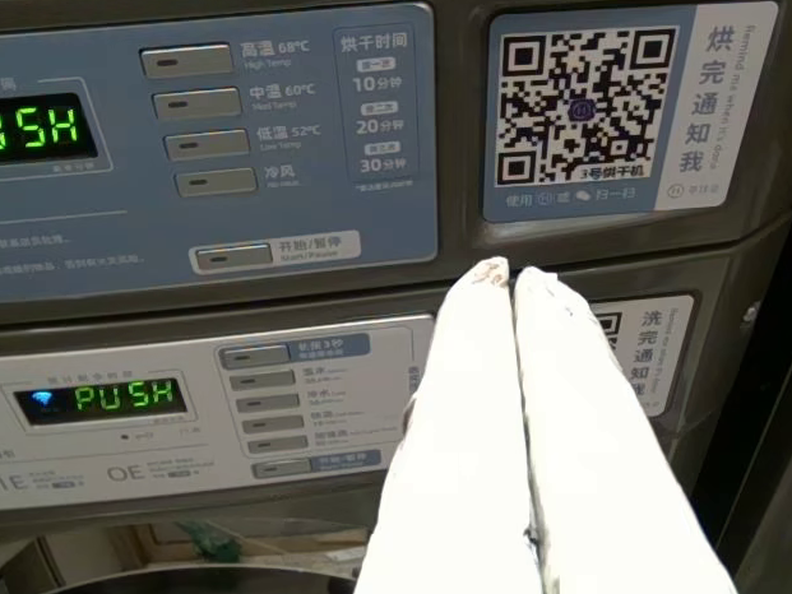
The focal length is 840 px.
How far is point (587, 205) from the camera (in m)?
0.342
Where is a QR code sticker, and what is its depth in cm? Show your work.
Position in the image: (583, 83)
Endpoints: (498, 108), (665, 105)
Size in pixels = sqrt((665 - 498)^2 + (108 - 105)^2) = 167 px
Real size ≈ 6.4 cm
Depth = focal length * real size / size in pixels = 840 * 6.4 / 167 = 32.2 cm
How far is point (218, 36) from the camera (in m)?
0.264
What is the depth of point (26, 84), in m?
0.268
